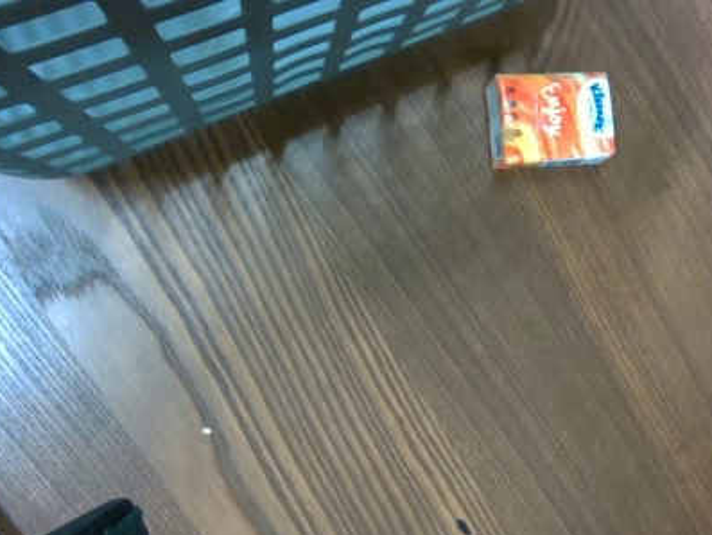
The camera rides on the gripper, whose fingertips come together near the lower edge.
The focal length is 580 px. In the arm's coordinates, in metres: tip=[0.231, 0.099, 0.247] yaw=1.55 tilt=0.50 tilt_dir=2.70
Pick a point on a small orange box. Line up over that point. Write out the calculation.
Small orange box: at (551, 108)
Where the gripper would land: (340, 380)
Error right in the image ≈ 0.120 m
Error up in the image ≈ 0.164 m
Image right, in the arm's axes = (cos(yaw), sin(yaw)) = (cos(1.55), sin(1.55)) = (0.021, 1.000)
Image up, in the arm's axes = (-sin(yaw), cos(yaw)) = (-1.000, 0.021)
Move = error right × image right + error up × image up = 0.120 × (0.021, 1.000) + 0.164 × (-1.000, 0.021) = (-0.161, 0.123) m
Goal = tip + move = (0.231, 0.099) + (-0.161, 0.123) = (0.070, 0.222) m
Distance to move = √((-0.161)² + 0.123²) = 0.203 m
Lined up before the move (within 0.02 m)? 0.203 ≥ 0.02, so no
